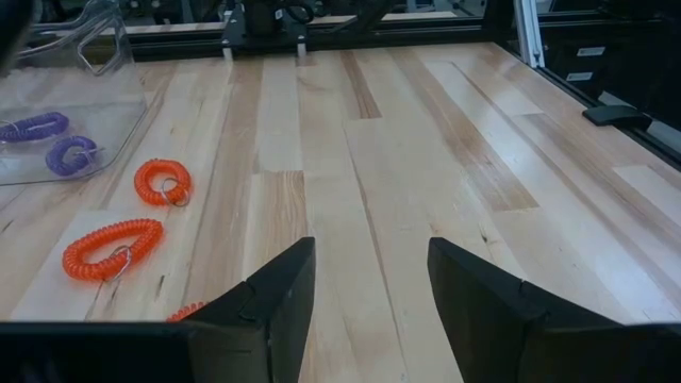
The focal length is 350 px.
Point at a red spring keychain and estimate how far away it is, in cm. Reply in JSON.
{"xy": [156, 166], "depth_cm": 29.3}
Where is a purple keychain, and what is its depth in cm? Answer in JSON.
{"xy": [65, 169], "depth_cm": 29.3}
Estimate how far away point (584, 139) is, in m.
0.332
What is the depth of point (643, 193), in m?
0.273
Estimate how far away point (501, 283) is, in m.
0.074
